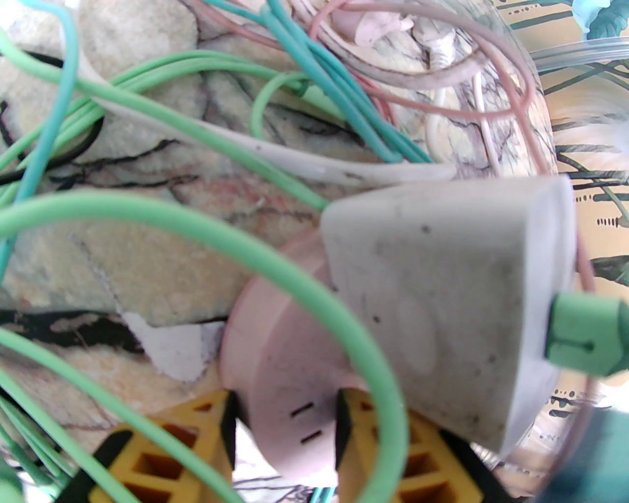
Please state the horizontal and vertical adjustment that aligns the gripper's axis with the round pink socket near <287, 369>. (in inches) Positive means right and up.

[0.2, 0.5]

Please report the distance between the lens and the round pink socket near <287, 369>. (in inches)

3.3

